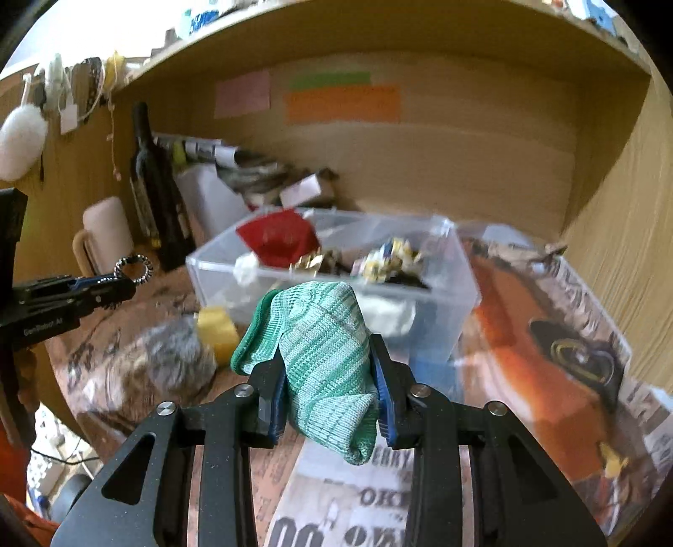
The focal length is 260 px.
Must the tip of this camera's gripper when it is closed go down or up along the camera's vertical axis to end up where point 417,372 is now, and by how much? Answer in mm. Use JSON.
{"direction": "down", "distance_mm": 43}

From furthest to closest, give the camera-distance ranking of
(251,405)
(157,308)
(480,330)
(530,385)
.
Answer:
(157,308)
(480,330)
(530,385)
(251,405)

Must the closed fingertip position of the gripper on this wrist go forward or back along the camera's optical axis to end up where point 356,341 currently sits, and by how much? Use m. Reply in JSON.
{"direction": "back", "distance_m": 0.028}

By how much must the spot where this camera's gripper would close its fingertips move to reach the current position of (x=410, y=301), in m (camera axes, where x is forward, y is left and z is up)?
(0.052, -0.057, 0.020)

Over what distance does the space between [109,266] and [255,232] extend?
30.2 centimetres

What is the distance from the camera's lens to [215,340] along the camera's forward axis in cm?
20.0

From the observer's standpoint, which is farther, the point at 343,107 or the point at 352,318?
the point at 343,107

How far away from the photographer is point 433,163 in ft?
1.210

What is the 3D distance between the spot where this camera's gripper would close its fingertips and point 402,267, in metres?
0.114

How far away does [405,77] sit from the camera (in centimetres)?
30.4

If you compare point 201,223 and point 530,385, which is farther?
point 201,223

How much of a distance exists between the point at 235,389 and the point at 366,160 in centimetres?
41.8

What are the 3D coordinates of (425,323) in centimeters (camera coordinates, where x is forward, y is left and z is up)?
(19.0, -7.4, -3.4)

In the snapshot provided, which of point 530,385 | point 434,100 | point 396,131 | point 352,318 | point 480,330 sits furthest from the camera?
point 396,131

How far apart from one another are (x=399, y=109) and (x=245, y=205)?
29.6cm

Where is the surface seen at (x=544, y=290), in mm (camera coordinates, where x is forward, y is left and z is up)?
(284, -314, -16)

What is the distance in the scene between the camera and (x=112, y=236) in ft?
1.013

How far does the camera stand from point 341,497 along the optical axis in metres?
0.117

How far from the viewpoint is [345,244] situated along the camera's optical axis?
15.40 inches

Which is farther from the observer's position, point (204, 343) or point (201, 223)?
point (201, 223)

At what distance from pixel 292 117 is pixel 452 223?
34.1 cm

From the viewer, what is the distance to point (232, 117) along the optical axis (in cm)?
43.6

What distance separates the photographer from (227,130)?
1.498 feet

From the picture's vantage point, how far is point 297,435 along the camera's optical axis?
0.514ft

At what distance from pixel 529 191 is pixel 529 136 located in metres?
0.095

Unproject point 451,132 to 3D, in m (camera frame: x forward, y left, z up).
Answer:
(0.328, -0.191, 0.231)

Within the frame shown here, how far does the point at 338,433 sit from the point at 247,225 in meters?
0.225
